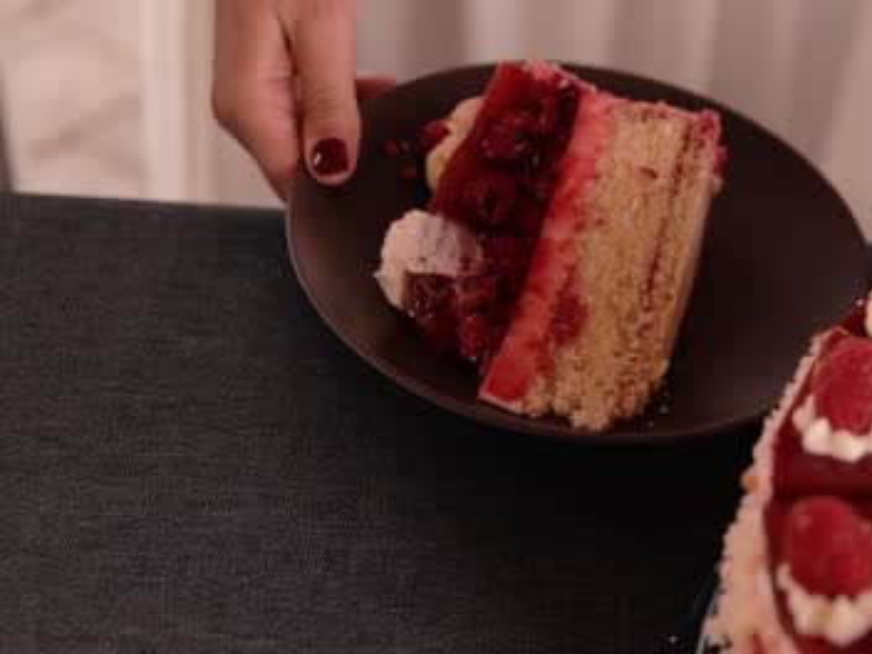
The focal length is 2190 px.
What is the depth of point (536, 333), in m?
0.768
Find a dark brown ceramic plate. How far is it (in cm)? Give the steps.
Position in the image: (729, 310)
Endpoints: (288, 231), (858, 291)
Span in pixels = √((858 − 288)² + (291 − 231)²) = 573 px
Actual span ≈ 20.2 cm
Distance from the camera = focal length × actual span ÷ span in pixels = 2190 × 20.2 ÷ 573 = 77.2 cm
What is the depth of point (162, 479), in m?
0.707
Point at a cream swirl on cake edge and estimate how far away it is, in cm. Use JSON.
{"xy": [865, 603], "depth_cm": 55.7}
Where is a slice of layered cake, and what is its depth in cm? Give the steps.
Position in the image: (558, 241)
Endpoints: (523, 412), (590, 85)
Span in pixels = √((590 − 523)² + (412 − 85)²) = 334 px
Actual span ≈ 12.0 cm
Distance from the camera = focal length × actual span ÷ span in pixels = 2190 × 12.0 ÷ 334 = 78.7 cm
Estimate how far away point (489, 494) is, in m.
0.714
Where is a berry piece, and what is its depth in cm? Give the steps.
Position in the image: (831, 548)
Endpoints: (793, 506), (868, 588)
Span in pixels = √((868 − 793)² + (588 − 506)²) = 111 px
Actual span ≈ 2.8 cm
Distance from the camera = focal length × actual span ÷ span in pixels = 2190 × 2.8 ÷ 111 = 55.2 cm
